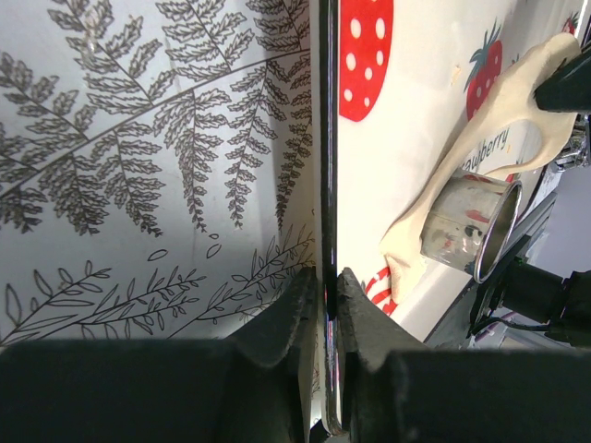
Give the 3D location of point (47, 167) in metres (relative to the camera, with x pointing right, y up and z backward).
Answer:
(-0.044, 0.010, -0.075)

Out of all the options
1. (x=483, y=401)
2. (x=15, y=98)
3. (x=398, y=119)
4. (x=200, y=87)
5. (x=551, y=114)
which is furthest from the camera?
(x=551, y=114)

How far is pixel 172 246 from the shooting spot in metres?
0.101

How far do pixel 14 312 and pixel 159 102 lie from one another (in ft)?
0.163

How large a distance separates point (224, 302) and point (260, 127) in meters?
0.053

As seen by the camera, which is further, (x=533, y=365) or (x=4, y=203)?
(x=4, y=203)

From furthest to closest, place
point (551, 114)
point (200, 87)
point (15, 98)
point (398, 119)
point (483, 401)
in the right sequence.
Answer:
point (551, 114) → point (398, 119) → point (200, 87) → point (15, 98) → point (483, 401)

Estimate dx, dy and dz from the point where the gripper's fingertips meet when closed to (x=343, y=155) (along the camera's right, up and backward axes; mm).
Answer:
(5, 43, 14)

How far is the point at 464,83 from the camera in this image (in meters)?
0.192

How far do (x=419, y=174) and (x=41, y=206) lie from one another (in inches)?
6.14

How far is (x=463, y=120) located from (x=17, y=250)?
202mm

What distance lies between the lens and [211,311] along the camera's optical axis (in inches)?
4.71

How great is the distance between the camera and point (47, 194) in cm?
7.7

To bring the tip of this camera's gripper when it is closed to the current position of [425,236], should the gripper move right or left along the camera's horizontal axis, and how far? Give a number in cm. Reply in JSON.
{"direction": "right", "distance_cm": 5.9}

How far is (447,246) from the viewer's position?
7.99 inches

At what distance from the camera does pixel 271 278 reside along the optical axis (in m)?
0.135

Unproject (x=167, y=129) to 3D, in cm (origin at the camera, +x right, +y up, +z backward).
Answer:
(-2.8, 2.0, -8.9)

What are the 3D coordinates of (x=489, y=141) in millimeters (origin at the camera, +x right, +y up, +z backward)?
(129, 53, -253)

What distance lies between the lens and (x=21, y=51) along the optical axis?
6.7 cm

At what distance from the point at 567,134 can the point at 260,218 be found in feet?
0.634

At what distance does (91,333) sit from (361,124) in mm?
101

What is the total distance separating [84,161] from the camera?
7.9 cm

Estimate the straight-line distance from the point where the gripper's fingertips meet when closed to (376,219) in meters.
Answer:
0.038

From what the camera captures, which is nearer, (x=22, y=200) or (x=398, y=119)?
(x=22, y=200)

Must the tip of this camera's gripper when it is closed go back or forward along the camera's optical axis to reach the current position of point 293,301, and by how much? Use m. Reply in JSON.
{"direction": "back", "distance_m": 0.043}

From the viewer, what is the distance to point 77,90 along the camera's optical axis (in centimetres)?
7.4

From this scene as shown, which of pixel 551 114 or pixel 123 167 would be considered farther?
pixel 551 114
